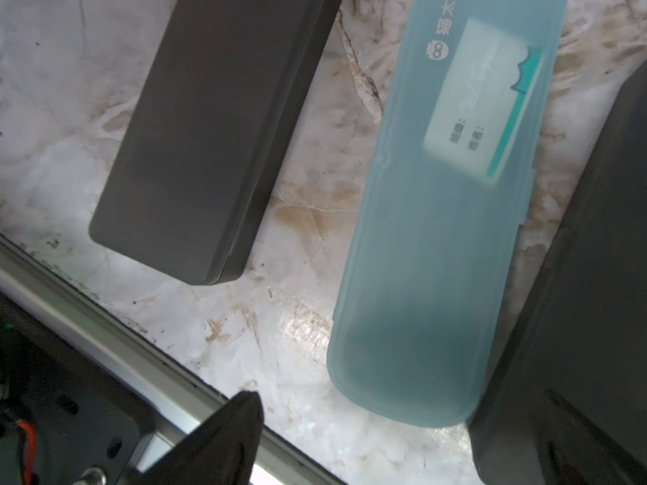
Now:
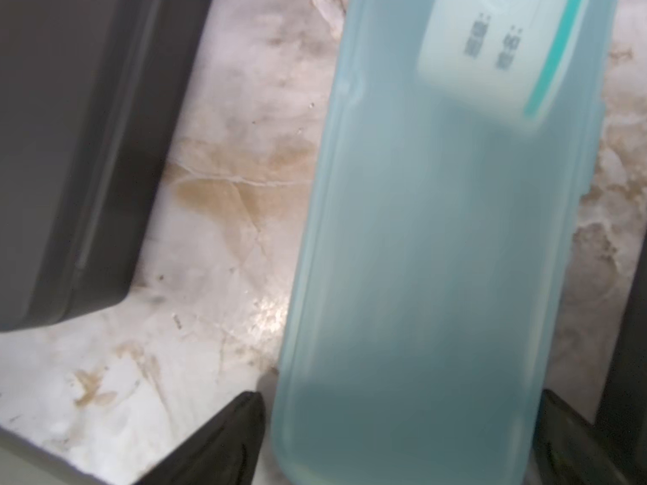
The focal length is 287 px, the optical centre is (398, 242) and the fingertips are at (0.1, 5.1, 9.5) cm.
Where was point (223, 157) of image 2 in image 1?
[304, 193]
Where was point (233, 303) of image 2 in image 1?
[304, 283]
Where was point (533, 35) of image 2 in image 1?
[489, 132]
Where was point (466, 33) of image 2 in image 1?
[451, 130]
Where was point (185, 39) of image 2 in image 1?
[289, 124]
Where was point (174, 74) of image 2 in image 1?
[283, 146]
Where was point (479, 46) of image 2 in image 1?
[458, 137]
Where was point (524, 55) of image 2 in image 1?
[485, 142]
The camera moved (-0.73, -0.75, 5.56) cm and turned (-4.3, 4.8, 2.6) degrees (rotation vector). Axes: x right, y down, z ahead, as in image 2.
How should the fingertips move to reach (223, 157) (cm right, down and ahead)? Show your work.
In image 1: (304, 193)
Lens distortion: small
Without the rotation = (304, 193) rotated by (4.3, -4.8, -2.6) degrees = (272, 174)
Shift in x = 272 - 223 = 49 px
Pixels from centre = 272 - 398 = -126 px
Depth = (focal length · move right - pixels from centre · move ahead) / shift = (287 · (-0.73) - (-126) · 5.56) / 49 = (-209.51 - (-700.56)) / 49 = 491.05 / 49 = 10.0 cm
Right of the camera ≈ -6.1 cm
Down from the camera ≈ -2.8 cm
Offset = (right, down, depth) - fingertips = (-6.1, -2.8, 10.0) - (0.1, 5.1, 9.5) = (-6.2, -7.9, 0.5) cm
Between the fingers? no
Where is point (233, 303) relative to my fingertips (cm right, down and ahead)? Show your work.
In image 1: (304, 283)
Lens distortion: small
Without the rotation = (304, 283) rotated by (4.3, -4.8, -2.6) degrees = (279, 267)
Shift in x = 279 - 233 = 46 px
Pixels from centre = 279 - 398 = -119 px
Depth = (focal length · move right - pixels from centre · move ahead) / shift = (287 · (-0.73) - (-119) · 5.56) / 46 = (-209.51 - (-661.64)) / 46 = 452.13 / 46 = 9.8 cm
Right of the camera = (x - centre x) · depth / focal length = (233 - 398) · 9.8 / 287 = -5.6 cm
Down from the camera = (y - centre y) · depth / focal length = (303 - 242) · 9.8 / 287 = 2.1 cm
Offset = (right, down, depth) - fingertips = (-5.6, 2.1, 9.8) - (0.1, 5.1, 9.5) = (-5.7, -3.0, 0.3) cm
Between the fingers? no
